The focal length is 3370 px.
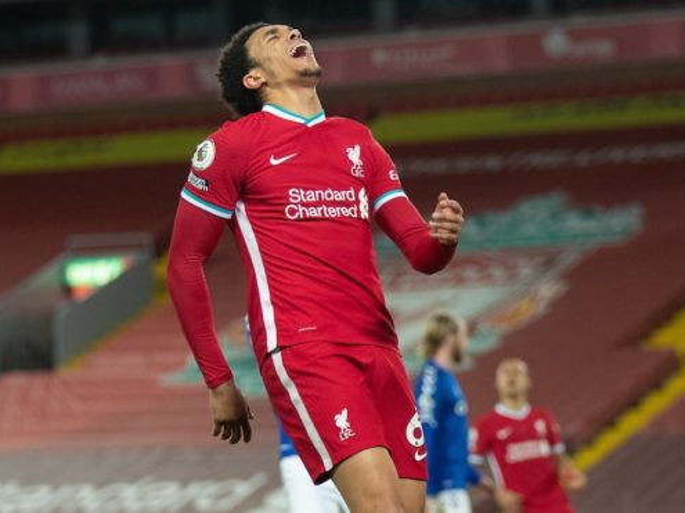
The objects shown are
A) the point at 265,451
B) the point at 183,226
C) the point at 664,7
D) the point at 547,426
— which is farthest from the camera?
the point at 664,7

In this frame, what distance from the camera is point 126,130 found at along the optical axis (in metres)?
53.5

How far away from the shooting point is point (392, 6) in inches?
1921

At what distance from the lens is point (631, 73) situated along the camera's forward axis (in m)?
45.1

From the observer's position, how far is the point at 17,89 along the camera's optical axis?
4944cm

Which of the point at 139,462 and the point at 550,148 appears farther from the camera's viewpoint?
the point at 550,148

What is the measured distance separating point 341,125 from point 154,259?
126 feet

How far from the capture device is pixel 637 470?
101ft

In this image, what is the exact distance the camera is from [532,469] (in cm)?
2055

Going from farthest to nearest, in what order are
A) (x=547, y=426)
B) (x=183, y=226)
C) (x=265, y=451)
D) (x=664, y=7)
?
(x=664, y=7), (x=265, y=451), (x=547, y=426), (x=183, y=226)

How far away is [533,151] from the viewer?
47.6m

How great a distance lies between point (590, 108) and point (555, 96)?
0.59 m

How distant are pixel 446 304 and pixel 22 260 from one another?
8.50 m

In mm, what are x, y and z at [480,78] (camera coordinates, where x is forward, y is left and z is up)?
(45543, -1870, 2413)

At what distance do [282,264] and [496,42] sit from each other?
34999mm

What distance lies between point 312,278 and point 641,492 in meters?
20.3

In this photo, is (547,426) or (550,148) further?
(550,148)

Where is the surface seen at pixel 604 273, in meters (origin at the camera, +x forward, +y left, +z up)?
(41.14, -3.19, -0.20)

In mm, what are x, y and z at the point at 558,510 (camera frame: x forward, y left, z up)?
(20242, -1297, -1530)

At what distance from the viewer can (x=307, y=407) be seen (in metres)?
9.71

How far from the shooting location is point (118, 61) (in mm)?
48919

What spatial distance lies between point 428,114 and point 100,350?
346 inches

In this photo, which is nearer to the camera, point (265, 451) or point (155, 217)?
point (265, 451)
